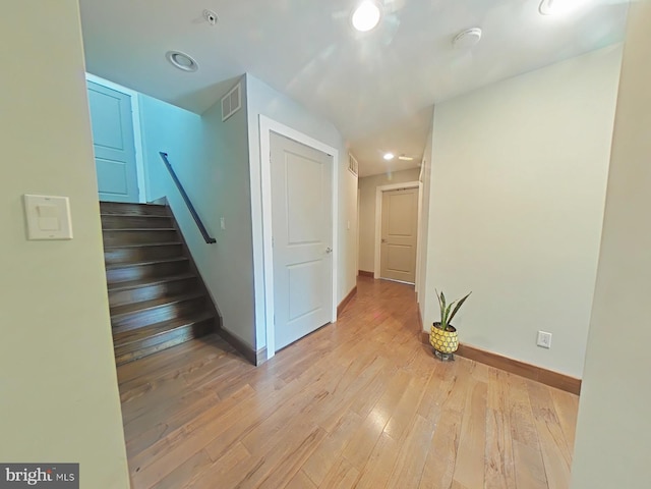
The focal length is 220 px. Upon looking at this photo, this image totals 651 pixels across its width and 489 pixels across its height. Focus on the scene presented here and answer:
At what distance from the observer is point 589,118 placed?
1393 millimetres

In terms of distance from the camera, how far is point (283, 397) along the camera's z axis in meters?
1.48

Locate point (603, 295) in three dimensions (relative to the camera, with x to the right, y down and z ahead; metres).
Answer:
(0.82, 0.15, 0.65)

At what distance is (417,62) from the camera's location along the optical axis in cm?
148

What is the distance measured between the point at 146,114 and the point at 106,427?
161 inches

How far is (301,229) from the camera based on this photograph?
2.14 meters

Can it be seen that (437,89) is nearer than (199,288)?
Yes

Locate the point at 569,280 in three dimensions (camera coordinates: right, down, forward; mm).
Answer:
(1674, 248, 1508)

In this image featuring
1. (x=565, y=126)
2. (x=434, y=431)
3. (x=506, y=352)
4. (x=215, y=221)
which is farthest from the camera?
(x=215, y=221)

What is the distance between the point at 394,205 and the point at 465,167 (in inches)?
103

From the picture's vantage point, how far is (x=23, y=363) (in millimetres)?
584

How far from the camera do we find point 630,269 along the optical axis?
548 mm

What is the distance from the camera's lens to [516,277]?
167 centimetres

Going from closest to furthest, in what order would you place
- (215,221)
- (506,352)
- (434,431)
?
(434,431) → (506,352) → (215,221)

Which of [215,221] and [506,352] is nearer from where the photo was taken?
[506,352]

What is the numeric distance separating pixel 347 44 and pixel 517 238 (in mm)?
1784

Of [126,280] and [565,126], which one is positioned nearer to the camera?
[565,126]

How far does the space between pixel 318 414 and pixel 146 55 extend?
2.51 meters

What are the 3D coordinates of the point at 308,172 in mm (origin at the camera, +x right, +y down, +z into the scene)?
(-167, -712, 2180)

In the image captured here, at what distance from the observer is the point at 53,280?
619 millimetres

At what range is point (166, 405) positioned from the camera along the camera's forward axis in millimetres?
1405

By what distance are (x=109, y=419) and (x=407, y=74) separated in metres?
2.41

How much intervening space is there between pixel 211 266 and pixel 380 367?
1.91 meters
